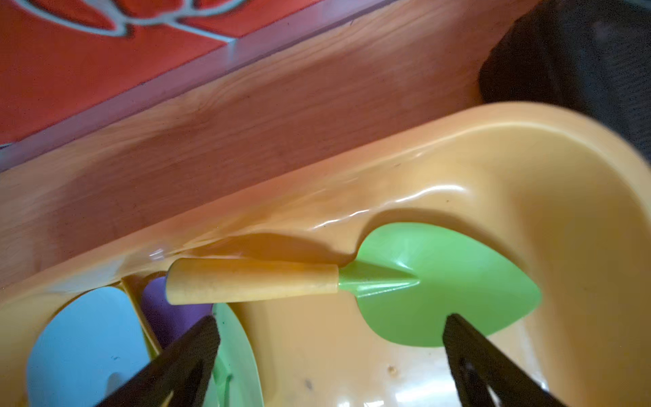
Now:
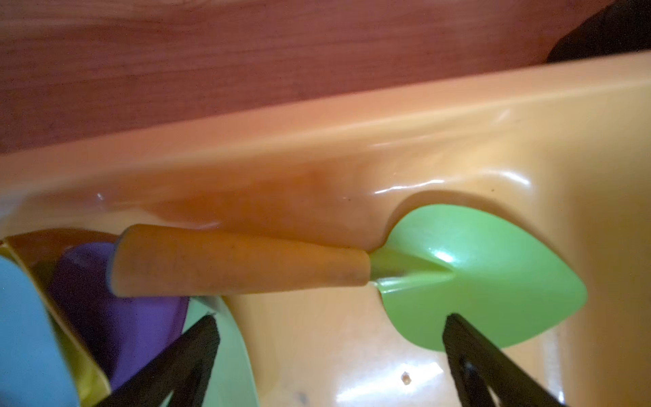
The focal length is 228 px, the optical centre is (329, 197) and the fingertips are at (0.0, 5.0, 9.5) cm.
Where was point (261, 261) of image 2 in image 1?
[253, 279]
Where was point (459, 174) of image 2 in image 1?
[412, 193]
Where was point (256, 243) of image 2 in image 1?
[251, 267]
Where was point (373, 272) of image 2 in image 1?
[347, 281]
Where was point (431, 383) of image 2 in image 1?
[414, 375]
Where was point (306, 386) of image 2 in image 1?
[310, 376]
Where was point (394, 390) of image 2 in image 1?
[383, 381]
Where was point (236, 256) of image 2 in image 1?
[237, 276]
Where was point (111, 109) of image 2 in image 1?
[165, 188]
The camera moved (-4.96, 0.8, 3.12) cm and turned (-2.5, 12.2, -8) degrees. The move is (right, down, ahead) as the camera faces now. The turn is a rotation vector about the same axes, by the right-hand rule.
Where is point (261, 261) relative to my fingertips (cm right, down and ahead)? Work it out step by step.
Match in image 1: (253, 279)
Lens distortion: small
Corrected for the turn = (253, 279) rotated by (2.5, -12.2, 8) degrees = (184, 260)
Disparity in x = 184 - 261 = -77 px
Pixels from centre = 184 - 329 = -145 px
Depth = (focal length · move right - pixels from centre · move ahead) / disparity = (228 · (-4.96) - (-145) · 3.12) / (-77) = (-1130.88 - (-452.4)) / (-77) = -678.48 / (-77) = 8.8 cm
Right of the camera ≈ -2.6 cm
Down from the camera ≈ 2.3 cm
Offset = (right, down, depth) - fingertips = (-2.6, 2.3, 8.8) - (0.0, 5.0, 9.5) = (-2.6, -2.7, -0.7) cm
Would the fingertips close on that exact spot? no
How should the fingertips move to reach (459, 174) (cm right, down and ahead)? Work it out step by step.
Match in image 1: (412, 193)
Lens distortion: small
Corrected for the turn = (412, 193) rotated by (2.5, -12.2, 8) degrees = (361, 191)
Disparity in x = 361 - 459 = -98 px
Pixels from centre = 361 - 329 = 32 px
Depth = (focal length · move right - pixels from centre · move ahead) / disparity = (228 · (-4.96) - 32 · 3.12) / (-98) = (-1130.88 - 99.84) / (-98) = -1230.72 / (-98) = 12.6 cm
Right of the camera ≈ 7.2 cm
Down from the camera ≈ -1.1 cm
Offset = (right, down, depth) - fingertips = (7.2, -1.1, 12.6) - (0.0, 5.0, 9.5) = (7.2, -6.1, 3.1) cm
Would the fingertips close on that exact spot? no
